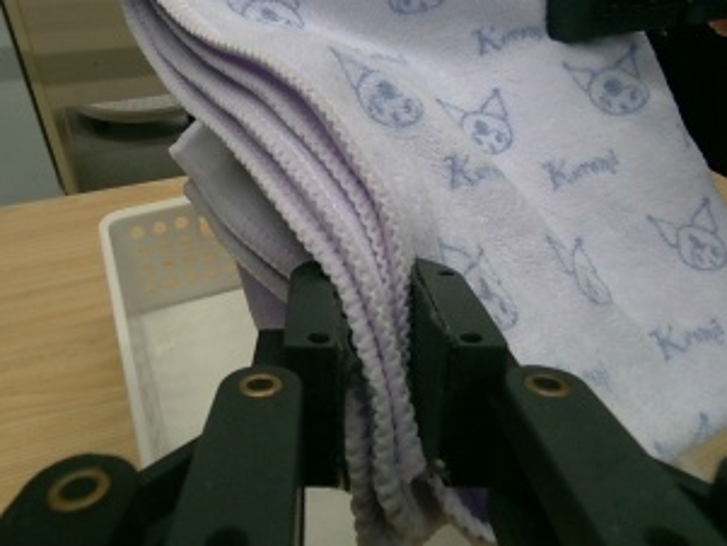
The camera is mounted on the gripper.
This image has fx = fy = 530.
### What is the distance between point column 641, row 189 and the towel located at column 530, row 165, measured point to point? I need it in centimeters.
Around 4.0 centimeters, point to point.

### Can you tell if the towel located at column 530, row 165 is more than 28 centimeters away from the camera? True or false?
False

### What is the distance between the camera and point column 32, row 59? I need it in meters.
About 1.158 meters.

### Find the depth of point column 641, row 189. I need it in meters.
Its depth is about 0.186 meters.

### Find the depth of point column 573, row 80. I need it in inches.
Estimated at 7.6 inches.

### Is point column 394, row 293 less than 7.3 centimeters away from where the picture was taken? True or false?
False

